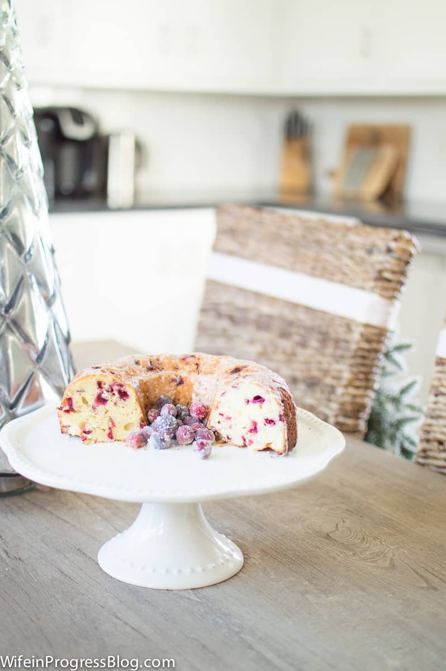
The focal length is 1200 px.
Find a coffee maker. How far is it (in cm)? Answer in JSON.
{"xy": [71, 153], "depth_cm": 411.1}
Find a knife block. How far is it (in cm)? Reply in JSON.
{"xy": [295, 166], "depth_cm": 493.9}
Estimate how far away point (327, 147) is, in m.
4.88
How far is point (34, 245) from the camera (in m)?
1.71
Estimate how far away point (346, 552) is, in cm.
160.1
